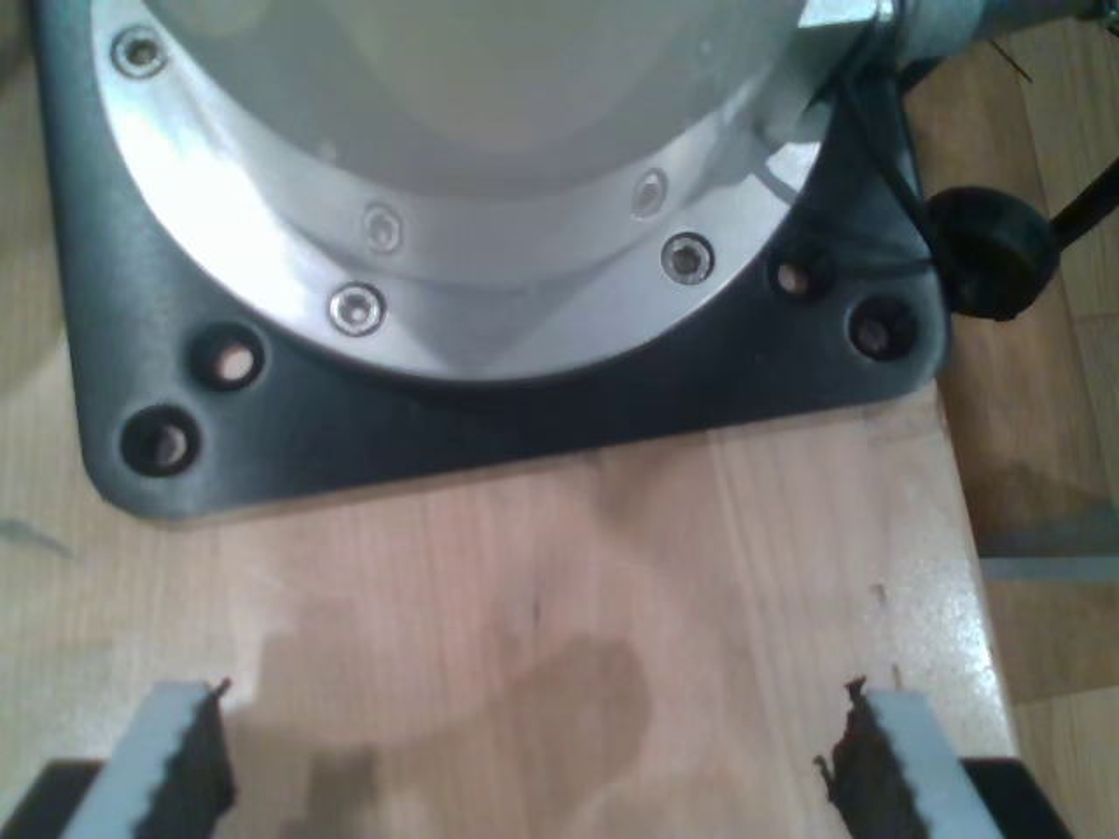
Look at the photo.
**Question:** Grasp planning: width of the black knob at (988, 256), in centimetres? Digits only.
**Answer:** 2.0

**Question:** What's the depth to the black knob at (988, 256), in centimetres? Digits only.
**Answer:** 19.1

